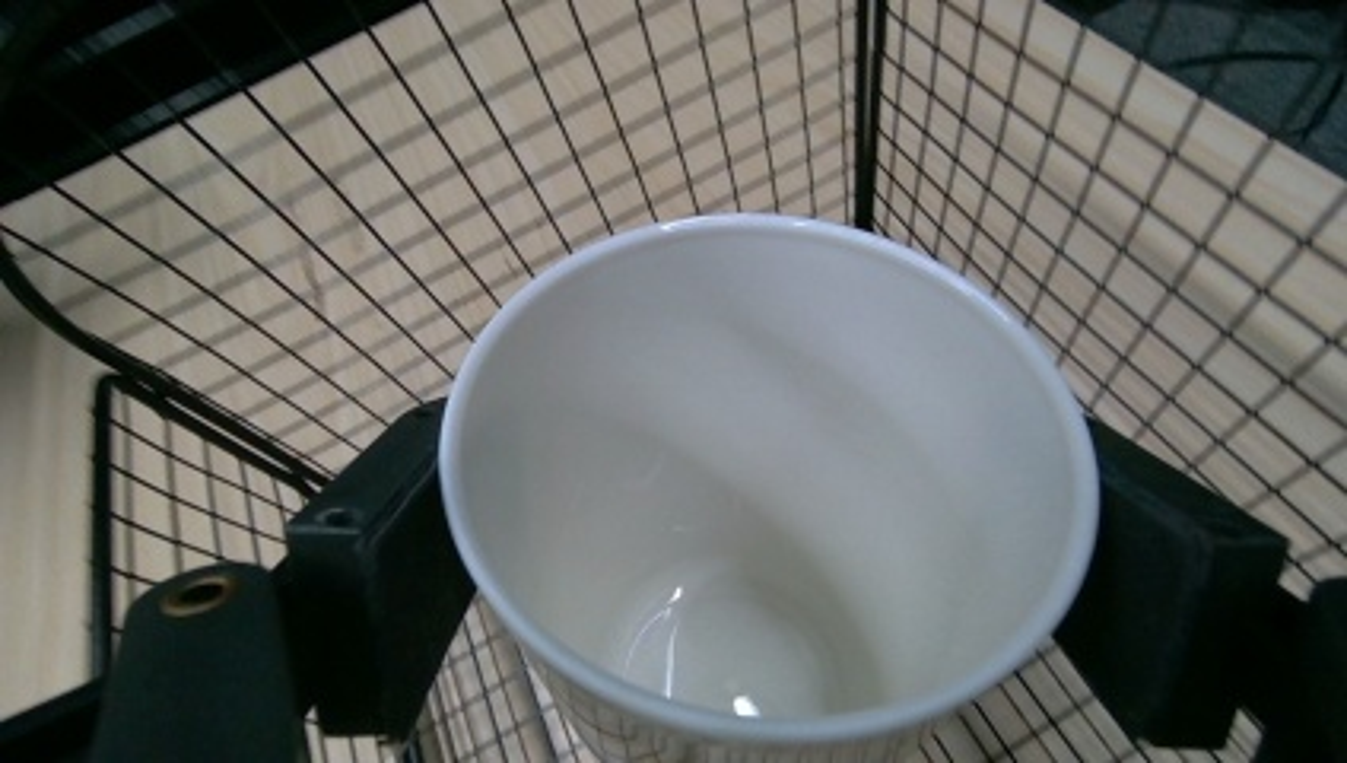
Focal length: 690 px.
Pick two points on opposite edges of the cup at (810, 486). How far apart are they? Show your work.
Physical size: about 6.1 cm
Edge pixels: (446, 492), (1094, 483)
Apparent size = sqrt((1094 - 446)^2 + (492 - 483)^2) = 648 px
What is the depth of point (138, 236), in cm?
34.7
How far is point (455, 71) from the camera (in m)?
0.358
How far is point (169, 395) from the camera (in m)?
0.168
